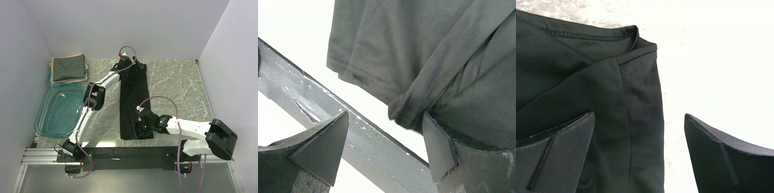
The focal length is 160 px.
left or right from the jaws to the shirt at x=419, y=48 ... Right
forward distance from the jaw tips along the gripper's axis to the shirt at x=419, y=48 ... 3.4 cm
